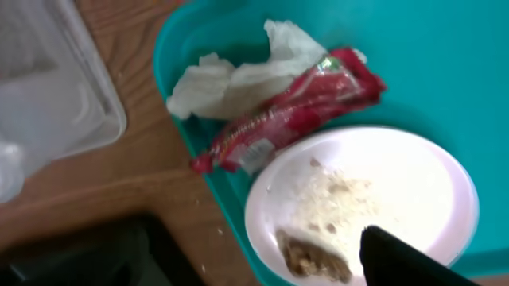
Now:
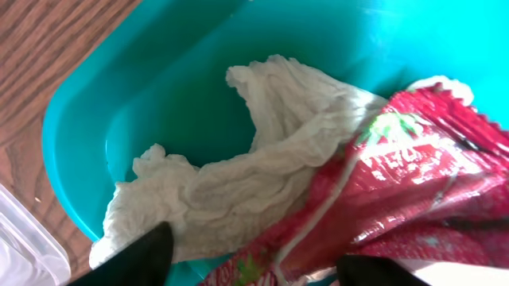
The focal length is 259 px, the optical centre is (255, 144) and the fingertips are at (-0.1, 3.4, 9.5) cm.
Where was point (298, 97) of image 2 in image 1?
[295, 43]
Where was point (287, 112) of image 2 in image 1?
[288, 49]
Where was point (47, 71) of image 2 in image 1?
out of view
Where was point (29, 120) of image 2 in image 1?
[137, 23]
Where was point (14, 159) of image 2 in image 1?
[116, 45]
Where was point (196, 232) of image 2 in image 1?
[227, 102]
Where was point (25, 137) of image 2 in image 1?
[130, 33]
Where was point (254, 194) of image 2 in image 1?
[262, 85]
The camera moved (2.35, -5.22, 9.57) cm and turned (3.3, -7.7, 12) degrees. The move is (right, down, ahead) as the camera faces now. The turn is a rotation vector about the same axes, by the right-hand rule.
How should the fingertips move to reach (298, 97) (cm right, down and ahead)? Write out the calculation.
Match in image 1: (295, 43)
Lens distortion: small
With the camera's turn undone = (295, 43) rotated by (-3.3, 7.7, -12) degrees = (309, 48)
Disparity in y = 48 − 97 = -49 px
Pixels from centre = 48 − 144 = -96 px
Depth = (focal length × move down − pixels from centre × move ahead) ÷ disparity = (259 × (-5.22) − (-96) × 9.57) ÷ (-49) = (-1351.98 − (-918.72)) ÷ (-49) = -433.26 ÷ (-49) = 8.8 cm
Right of the camera = (x − centre x) × depth ÷ focal length = (298 − 255) × 8.8 ÷ 259 = 1.5 cm
Down from the camera = (y − centre y) × depth ÷ focal length = (97 − 144) × 8.8 ÷ 259 = -1.6 cm
From the fingertips = (right, down, depth) − fingertips = (1.5, -1.6, 8.8) − (-0.1, 3.4, 9.5) = (1.6, -5.0, -0.7) cm
Would the fingertips close on that exact spot? no
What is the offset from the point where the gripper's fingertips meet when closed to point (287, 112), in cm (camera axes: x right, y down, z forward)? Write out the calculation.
Match in image 1: (288, 49)
Lens distortion: small
With the camera's turn undone = (288, 49) rotated by (-3.3, 7.7, -12) degrees = (304, 55)
Disparity in y = 55 − 112 = -57 px
Pixels from centre = 55 − 144 = -89 px
Depth = (focal length × move down − pixels from centre × move ahead) ÷ disparity = (259 × (-5.22) − (-89) × 9.57) ÷ (-57) = (-1351.98 − (-851.73)) ÷ (-57) = -500.25 ÷ (-57) = 8.8 cm
Right of the camera = (x − centre x) × depth ÷ focal length = (287 − 255) × 8.8 ÷ 259 = 1.1 cm
Down from the camera = (y − centre y) × depth ÷ focal length = (112 − 144) × 8.8 ÷ 259 = -1.1 cm
From the fingertips = (right, down, depth) − fingertips = (1.1, -1.1, 8.8) − (-0.1, 3.4, 9.5) = (1.2, -4.5, -0.7) cm
Would the fingertips close on that exact spot? no
